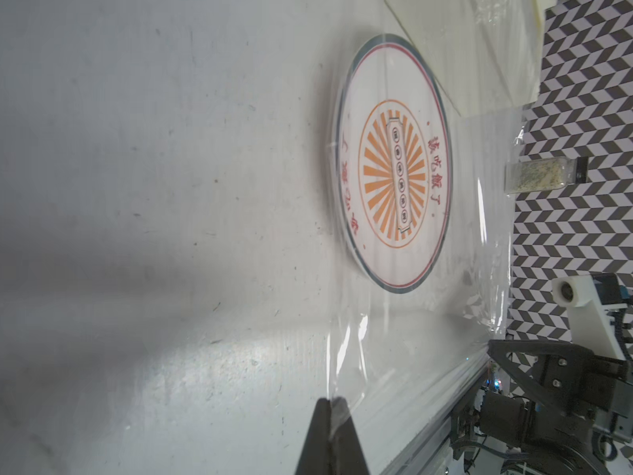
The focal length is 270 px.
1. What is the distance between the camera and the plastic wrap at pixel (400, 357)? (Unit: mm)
roughly 266 millimetres
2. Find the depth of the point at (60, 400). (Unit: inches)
roughly 3.5 inches
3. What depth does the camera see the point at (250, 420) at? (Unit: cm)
roughly 14.4 centimetres
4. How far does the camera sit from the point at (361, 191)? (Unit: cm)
roughly 20.1 centimetres
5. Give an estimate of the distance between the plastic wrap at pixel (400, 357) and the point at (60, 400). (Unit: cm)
roughly 25.5 centimetres
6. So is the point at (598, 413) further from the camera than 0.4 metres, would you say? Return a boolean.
false
